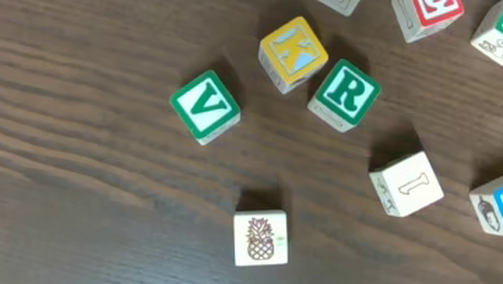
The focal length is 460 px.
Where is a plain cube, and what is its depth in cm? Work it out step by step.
Pixel: (405, 182)
Edges: (396, 161), (418, 209)
Apparent size = √((418 − 396)² + (209 − 161)²) = 53 px
True size ≈ 3.1 cm
Depth = focal length × true size ÷ apparent size = 460 × 3.1 ÷ 53 = 26.9 cm
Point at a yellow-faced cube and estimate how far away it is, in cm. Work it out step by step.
Pixel: (294, 58)
Edges: (267, 70), (316, 38)
Apparent size = √((316 − 267)² + (70 − 38)²) = 59 px
True size ≈ 3.4 cm
Depth = focal length × true size ÷ apparent size = 460 × 3.4 ÷ 59 = 26.5 cm
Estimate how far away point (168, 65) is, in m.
0.286
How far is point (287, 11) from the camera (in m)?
0.293
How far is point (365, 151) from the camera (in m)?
0.297
